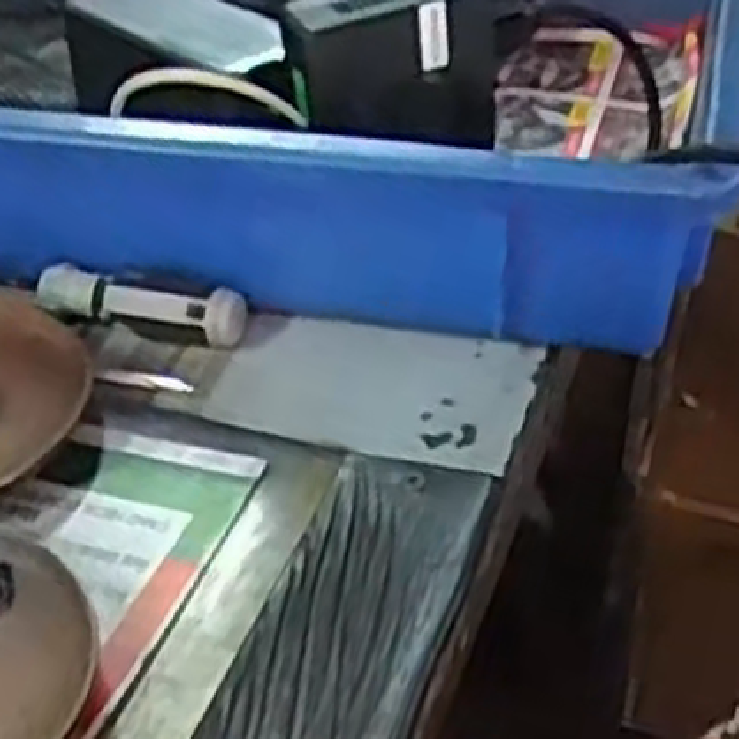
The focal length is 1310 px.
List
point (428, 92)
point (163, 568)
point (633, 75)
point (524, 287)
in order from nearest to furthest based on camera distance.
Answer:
point (163, 568) → point (524, 287) → point (428, 92) → point (633, 75)

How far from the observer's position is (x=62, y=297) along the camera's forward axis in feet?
1.597

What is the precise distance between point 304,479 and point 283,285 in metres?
0.095

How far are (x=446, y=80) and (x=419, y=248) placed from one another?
0.118 meters

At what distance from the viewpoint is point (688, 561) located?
74.4cm

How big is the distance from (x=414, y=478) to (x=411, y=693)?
0.271 ft

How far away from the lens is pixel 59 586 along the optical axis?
347mm

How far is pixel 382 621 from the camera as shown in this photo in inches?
13.58

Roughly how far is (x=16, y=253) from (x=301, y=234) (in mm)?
120

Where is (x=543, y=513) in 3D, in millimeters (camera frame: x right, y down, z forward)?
(159, 133, 1212)

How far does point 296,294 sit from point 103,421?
8.8 centimetres

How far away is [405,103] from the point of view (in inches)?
21.07

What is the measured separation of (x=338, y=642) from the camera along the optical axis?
341 mm

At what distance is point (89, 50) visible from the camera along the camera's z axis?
2.047ft

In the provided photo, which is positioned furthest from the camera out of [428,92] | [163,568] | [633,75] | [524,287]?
[633,75]

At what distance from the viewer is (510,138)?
0.614 metres

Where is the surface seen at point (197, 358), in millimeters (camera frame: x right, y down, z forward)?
(-62, -4, 473)

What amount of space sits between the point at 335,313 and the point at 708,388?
264mm

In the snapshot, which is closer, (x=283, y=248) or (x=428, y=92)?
(x=283, y=248)

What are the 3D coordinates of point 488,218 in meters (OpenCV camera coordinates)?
(0.038, -0.048, 0.436)

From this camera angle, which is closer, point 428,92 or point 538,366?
point 538,366

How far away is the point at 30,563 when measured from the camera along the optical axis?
1.175ft
